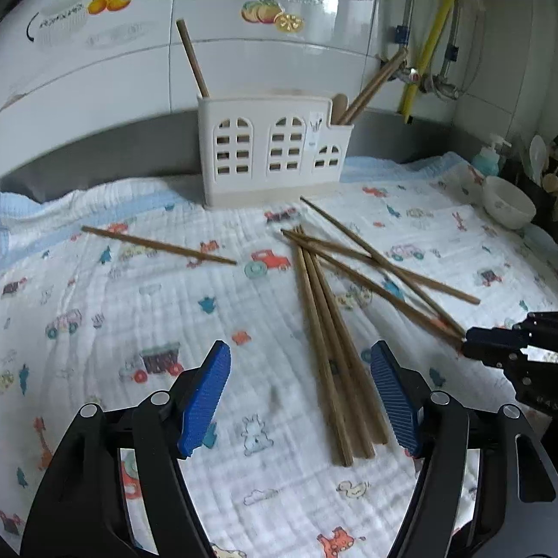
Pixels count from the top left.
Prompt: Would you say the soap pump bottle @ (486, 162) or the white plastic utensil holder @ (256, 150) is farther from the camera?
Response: The soap pump bottle.

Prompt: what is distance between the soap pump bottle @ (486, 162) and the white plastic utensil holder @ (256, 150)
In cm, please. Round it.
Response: Roughly 49 cm.

